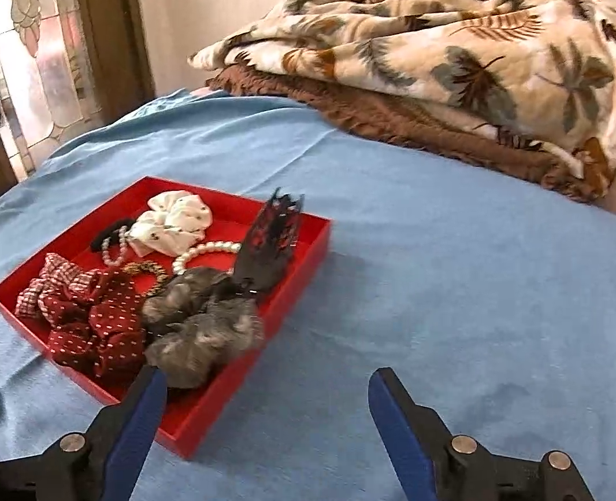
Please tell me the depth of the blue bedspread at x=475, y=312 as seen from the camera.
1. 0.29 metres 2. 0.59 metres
1
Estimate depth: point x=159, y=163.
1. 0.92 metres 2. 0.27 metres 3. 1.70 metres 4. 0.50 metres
4
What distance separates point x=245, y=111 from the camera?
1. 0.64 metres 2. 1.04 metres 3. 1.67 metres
1
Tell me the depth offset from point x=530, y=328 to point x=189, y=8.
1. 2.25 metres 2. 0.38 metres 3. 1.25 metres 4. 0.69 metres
4
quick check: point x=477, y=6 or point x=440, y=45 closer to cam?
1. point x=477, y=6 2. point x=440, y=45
2
